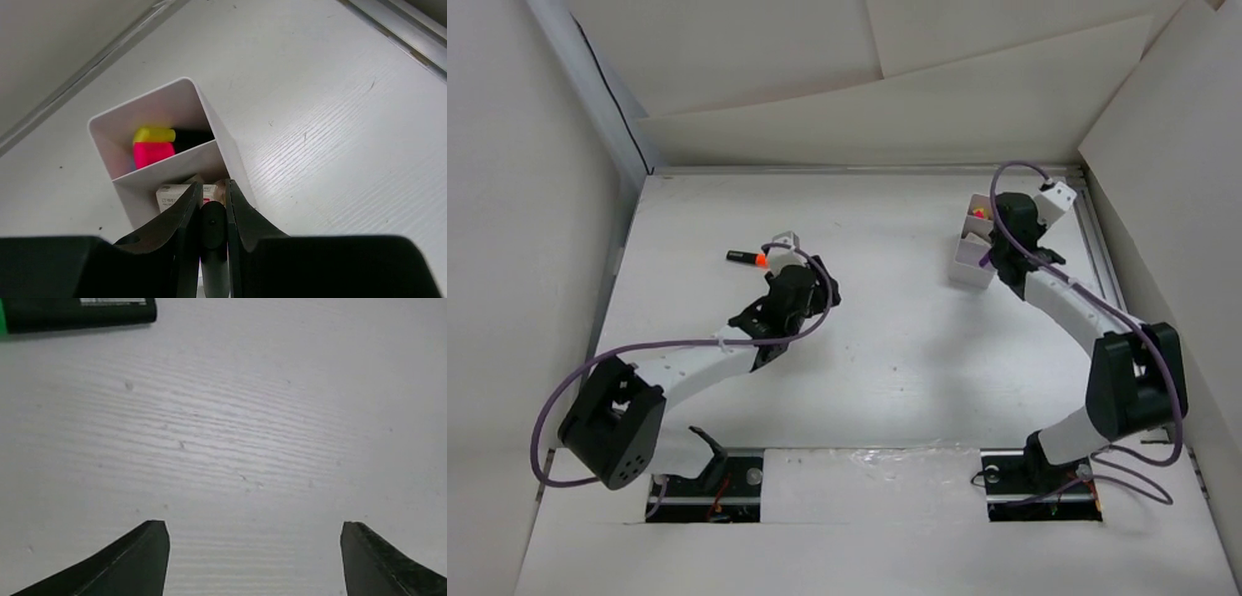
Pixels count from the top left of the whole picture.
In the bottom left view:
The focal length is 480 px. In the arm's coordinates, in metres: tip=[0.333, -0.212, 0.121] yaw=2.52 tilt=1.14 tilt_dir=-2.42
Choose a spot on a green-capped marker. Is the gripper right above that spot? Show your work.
Green-capped marker: pixel (32, 305)
Where the gripper would land: (166, 546)
Gap right in the image ≈ -0.072 m
Gap up in the image ≈ 0.107 m
Image right, in the arm's axes = (cos(yaw), sin(yaw)) = (cos(2.52), sin(2.52)) = (-0.813, 0.582)
Image up, in the arm's axes = (-sin(yaw), cos(yaw)) = (-0.582, -0.813)
Move = gap right · image right + gap up · image up = -0.072 · (-0.813, 0.582) + 0.107 · (-0.582, -0.813) = (-0.004, -0.129) m
Goal = tip + move = (0.333, -0.212) + (-0.004, -0.129) = (0.329, -0.341) m
Distance to move = √((-0.004)² + (-0.129)²) = 0.129 m
Lined up (within 0.02 m)? 0.129 ≥ 0.02, so no
